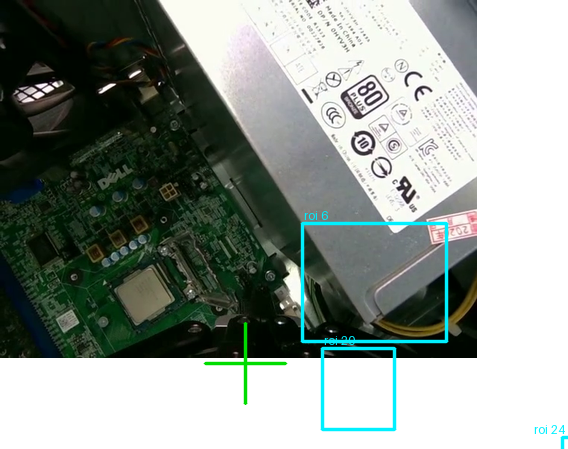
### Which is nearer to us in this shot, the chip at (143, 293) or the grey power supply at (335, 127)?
grey power supply

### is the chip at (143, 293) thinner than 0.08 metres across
Yep

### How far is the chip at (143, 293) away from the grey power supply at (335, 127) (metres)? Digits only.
0.182

